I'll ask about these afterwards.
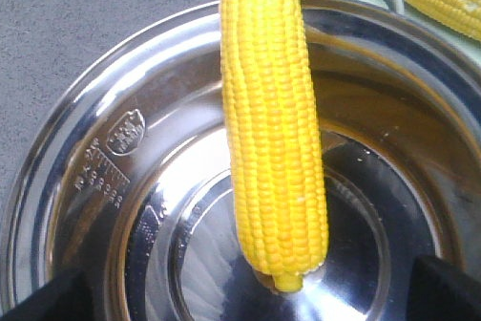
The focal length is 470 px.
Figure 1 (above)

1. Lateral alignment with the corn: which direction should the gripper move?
right
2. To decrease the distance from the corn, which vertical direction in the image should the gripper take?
up
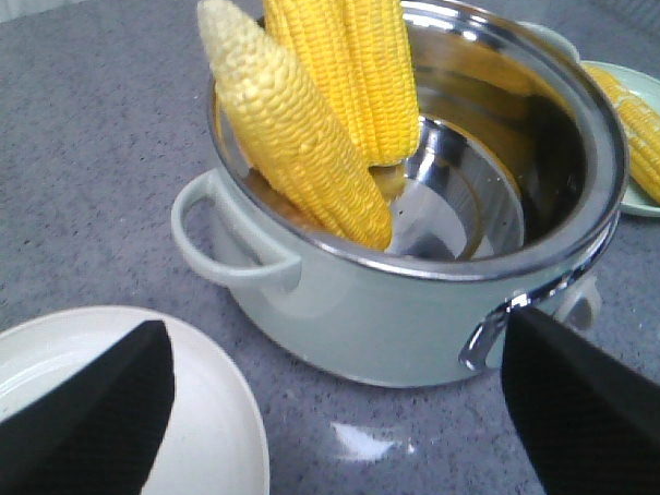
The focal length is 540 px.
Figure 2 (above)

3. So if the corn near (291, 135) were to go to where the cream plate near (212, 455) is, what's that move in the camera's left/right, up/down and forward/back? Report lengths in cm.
left by 4.9, down by 16.9, forward by 6.2
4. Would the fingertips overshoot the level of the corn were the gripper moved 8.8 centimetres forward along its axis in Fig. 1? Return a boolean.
False
